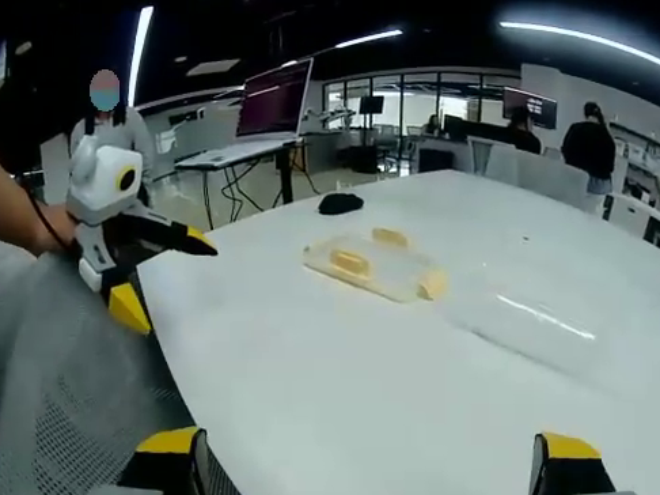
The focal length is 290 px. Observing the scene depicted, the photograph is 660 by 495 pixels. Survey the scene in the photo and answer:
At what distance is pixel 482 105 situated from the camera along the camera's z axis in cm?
380.0

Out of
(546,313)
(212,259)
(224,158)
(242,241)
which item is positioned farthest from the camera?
(224,158)

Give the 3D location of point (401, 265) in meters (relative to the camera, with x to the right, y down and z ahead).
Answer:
(0.097, 0.024, 0.384)

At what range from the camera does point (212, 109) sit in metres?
4.64

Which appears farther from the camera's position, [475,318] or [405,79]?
[405,79]

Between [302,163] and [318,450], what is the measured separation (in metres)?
4.74

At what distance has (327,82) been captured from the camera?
543.0 centimetres

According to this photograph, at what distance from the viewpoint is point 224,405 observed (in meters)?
0.20

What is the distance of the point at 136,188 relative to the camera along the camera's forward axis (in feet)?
0.84

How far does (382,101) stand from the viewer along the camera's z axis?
411.2 centimetres

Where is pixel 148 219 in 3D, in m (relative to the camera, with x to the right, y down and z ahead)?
(-0.205, -0.040, 0.278)

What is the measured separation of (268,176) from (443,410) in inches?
171.56

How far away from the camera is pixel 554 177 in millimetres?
848

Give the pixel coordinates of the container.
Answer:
[376, 269]

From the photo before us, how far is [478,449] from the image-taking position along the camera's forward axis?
0.473 feet

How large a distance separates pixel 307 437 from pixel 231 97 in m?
5.82

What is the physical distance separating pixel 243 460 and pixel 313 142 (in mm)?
4835

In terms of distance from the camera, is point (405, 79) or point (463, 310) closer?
point (463, 310)
